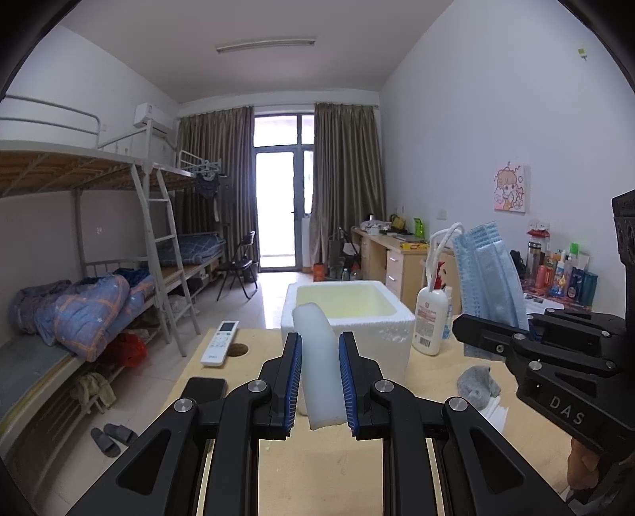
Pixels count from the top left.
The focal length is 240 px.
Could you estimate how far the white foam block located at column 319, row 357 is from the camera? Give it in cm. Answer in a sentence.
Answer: The white foam block located at column 319, row 357 sits 12.3 centimetres from the camera.
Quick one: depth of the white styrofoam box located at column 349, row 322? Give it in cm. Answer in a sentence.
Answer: Along the camera's viewing axis, the white styrofoam box located at column 349, row 322 is 29.1 centimetres out.
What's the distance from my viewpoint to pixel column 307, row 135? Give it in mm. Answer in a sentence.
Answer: Seen from the camera, pixel column 307, row 135 lies at a depth of 3418 millimetres.
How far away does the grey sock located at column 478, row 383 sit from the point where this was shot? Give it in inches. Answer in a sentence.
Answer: The estimated depth of the grey sock located at column 478, row 383 from the camera is 13.0 inches.
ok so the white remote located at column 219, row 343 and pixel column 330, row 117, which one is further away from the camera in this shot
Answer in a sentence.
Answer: Of the two, the white remote located at column 219, row 343 and pixel column 330, row 117, the farther is pixel column 330, row 117.
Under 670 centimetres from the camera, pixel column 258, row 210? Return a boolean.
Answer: true
